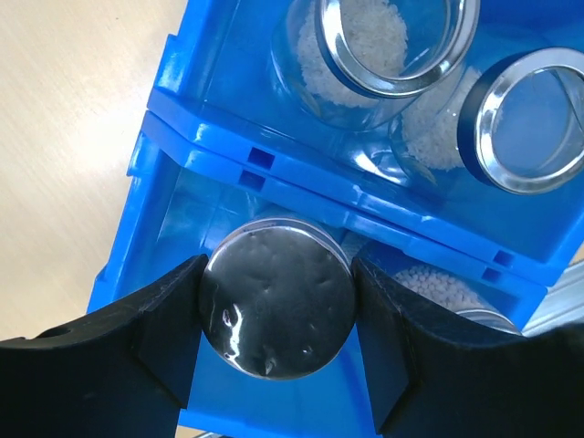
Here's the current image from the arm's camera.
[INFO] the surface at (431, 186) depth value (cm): 27.6
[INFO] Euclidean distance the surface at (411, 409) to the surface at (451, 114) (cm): 16.5
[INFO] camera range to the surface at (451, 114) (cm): 19.3
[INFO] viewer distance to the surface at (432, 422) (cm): 6.7
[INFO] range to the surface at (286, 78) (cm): 24.8
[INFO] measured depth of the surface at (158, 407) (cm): 9.3
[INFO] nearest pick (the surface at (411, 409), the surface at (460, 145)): surface at (411, 409)
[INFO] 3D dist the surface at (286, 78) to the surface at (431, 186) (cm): 13.6
